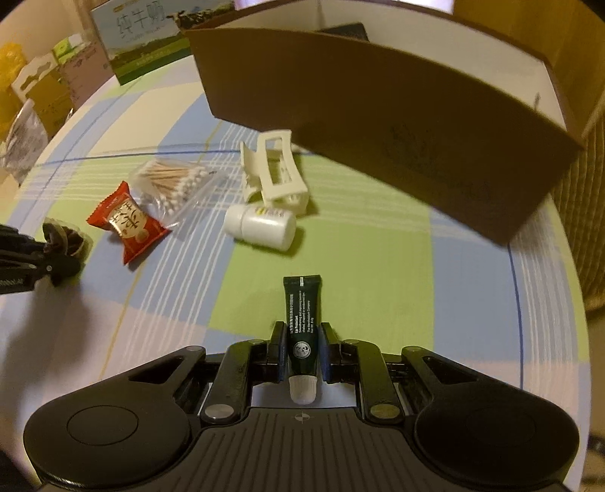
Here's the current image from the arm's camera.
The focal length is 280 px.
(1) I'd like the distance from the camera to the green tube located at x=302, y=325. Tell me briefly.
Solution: Its depth is about 5.8in.
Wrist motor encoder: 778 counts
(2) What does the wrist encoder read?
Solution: The wrist motor encoder reads 778 counts.
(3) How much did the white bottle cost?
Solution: Can't tell from the photo
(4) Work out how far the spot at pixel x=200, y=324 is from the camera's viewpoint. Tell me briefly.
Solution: Estimated at 7.2in.
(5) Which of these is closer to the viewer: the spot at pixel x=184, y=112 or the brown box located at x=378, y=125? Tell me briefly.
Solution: The nearer one is the brown box located at x=378, y=125.
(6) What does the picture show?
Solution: A black gripper holds a small dark tube with a white cap over a table with a checked cloth, where a white bottle, a red packet, a bag of cotton swabs, a white plastic piece and a big brown box also sit.
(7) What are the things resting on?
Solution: A table with a checked cloth
